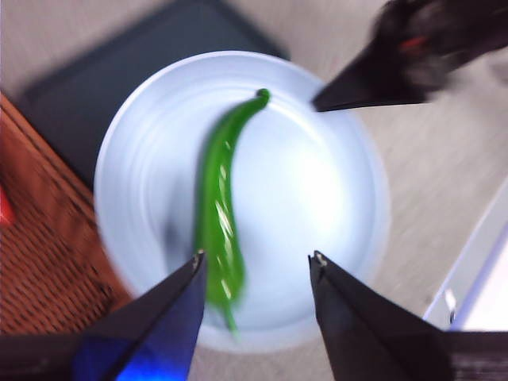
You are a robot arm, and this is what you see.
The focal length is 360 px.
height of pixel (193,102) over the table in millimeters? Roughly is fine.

It's 114 millimetres up.

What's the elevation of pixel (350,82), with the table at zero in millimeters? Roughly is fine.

It's 144 millimetres up.

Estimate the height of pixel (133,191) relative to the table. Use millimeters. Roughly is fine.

It's 96 millimetres up.

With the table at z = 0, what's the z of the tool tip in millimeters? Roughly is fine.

I'd estimate 204 millimetres.

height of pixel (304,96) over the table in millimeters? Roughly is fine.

Its height is 114 millimetres.

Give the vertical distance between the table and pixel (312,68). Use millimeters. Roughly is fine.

Its height is 0 millimetres.

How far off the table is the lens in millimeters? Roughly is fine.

It's 335 millimetres up.

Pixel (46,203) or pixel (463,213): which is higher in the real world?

It's pixel (46,203).

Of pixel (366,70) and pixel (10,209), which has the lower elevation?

It's pixel (10,209).

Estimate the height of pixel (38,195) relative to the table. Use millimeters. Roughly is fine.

Its height is 28 millimetres.

